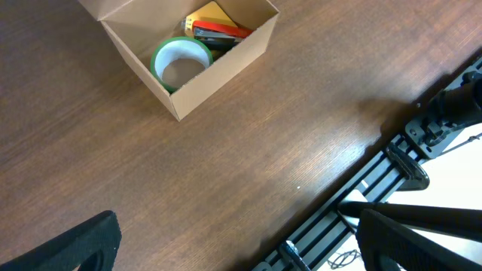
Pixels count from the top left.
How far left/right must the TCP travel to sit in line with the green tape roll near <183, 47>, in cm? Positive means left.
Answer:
8.9
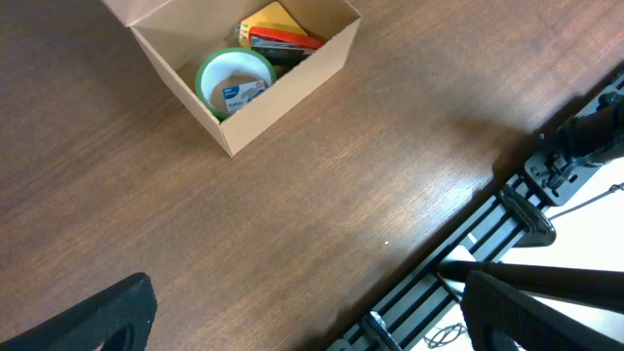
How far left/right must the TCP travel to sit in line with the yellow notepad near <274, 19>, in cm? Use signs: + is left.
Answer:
5.0
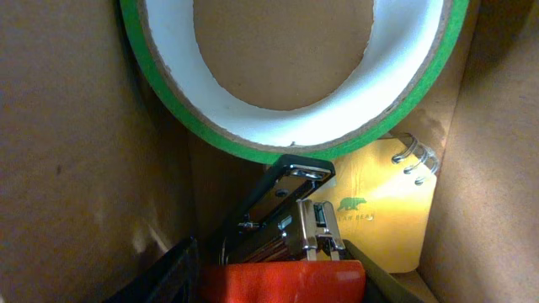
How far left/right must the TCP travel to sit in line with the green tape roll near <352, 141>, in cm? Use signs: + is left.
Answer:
-2.6
